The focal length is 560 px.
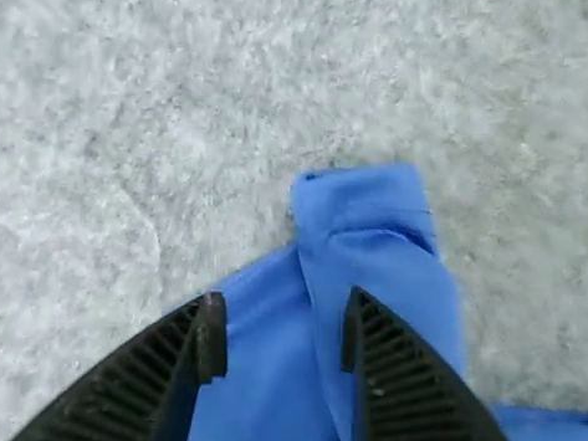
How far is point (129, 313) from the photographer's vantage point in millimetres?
158

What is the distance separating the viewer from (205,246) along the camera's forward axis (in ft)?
0.514

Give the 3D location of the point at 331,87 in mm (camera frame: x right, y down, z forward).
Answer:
(10, -35, 151)

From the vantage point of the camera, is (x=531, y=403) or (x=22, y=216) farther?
(x=531, y=403)

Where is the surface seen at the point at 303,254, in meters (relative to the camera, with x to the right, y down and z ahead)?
(0.003, 0.009, 0.149)

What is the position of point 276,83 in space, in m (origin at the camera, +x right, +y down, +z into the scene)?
(-0.005, -0.036, 0.148)

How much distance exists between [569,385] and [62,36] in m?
0.186

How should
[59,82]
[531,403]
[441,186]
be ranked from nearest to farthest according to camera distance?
[59,82], [441,186], [531,403]

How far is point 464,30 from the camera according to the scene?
15.3cm

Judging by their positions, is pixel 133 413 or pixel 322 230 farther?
pixel 322 230

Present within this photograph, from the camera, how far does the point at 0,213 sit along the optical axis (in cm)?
14.3

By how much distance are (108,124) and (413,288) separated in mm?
89

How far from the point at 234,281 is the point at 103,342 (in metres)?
0.042

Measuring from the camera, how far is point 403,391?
9.8cm

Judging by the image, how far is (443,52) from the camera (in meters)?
0.154

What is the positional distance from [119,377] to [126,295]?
0.199 feet

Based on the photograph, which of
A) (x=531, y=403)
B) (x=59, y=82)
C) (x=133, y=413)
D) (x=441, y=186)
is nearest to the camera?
(x=133, y=413)

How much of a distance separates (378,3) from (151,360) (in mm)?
104

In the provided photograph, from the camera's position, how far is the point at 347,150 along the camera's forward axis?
0.156 m

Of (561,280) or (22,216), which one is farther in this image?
(561,280)

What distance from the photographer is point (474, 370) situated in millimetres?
185

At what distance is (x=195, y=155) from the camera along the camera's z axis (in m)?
0.149

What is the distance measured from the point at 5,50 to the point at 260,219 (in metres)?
0.077
